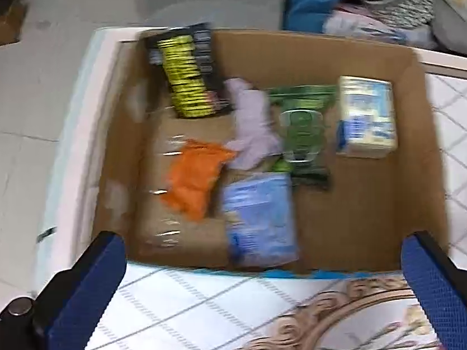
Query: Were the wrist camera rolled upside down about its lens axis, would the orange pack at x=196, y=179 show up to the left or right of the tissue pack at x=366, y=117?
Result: right
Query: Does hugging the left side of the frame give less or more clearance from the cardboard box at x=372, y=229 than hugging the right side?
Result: more
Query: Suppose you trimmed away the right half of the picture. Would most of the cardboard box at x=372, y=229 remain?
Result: no
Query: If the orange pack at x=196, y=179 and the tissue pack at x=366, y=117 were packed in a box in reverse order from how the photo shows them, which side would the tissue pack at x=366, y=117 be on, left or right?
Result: left
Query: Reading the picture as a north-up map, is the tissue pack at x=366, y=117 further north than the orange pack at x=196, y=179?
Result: yes
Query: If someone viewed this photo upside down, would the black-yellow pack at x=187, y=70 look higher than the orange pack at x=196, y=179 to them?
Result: no
